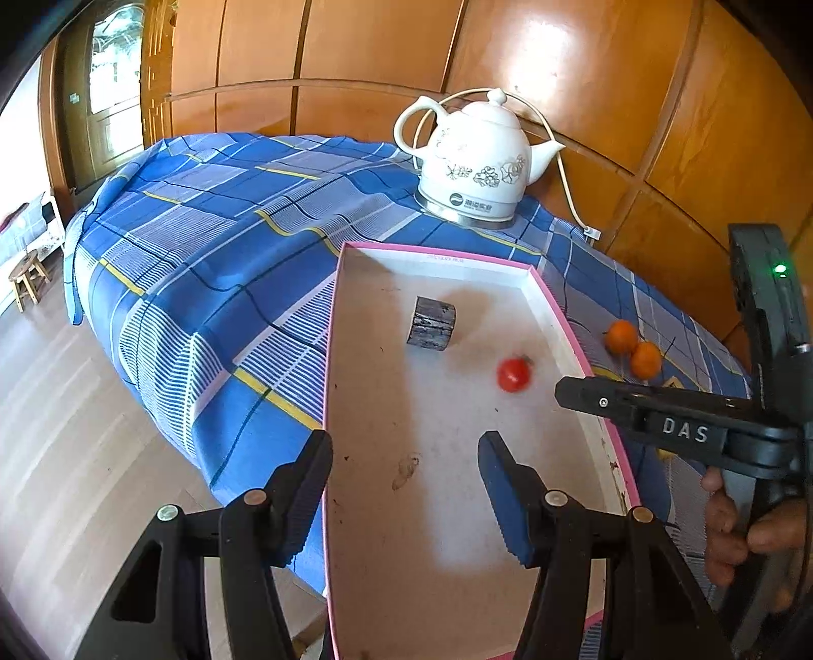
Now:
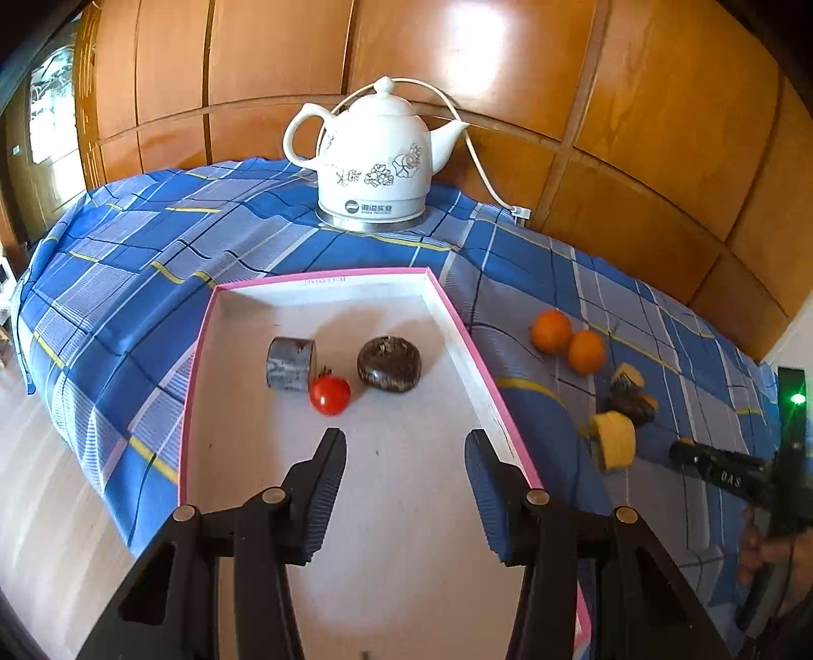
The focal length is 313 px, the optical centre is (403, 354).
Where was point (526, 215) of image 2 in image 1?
[597, 236]
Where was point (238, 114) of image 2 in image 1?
[330, 93]
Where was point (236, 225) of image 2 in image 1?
[342, 193]
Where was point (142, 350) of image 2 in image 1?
[258, 287]
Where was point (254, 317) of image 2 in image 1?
[376, 278]
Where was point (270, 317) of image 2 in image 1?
[392, 281]
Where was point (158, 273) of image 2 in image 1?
[262, 222]
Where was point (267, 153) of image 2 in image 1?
[357, 135]
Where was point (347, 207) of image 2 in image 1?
[451, 199]
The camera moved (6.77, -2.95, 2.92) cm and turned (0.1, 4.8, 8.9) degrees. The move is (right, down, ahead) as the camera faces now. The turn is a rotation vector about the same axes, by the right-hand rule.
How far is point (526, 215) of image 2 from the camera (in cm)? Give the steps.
In image 1: (597, 236)
Lens distortion: too large to triangulate
Depth by eye ≈ 45.1 cm
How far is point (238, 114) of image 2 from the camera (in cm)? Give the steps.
In image 1: (330, 93)
Lens distortion: too large to triangulate
Depth by eye ≈ 45.9 cm
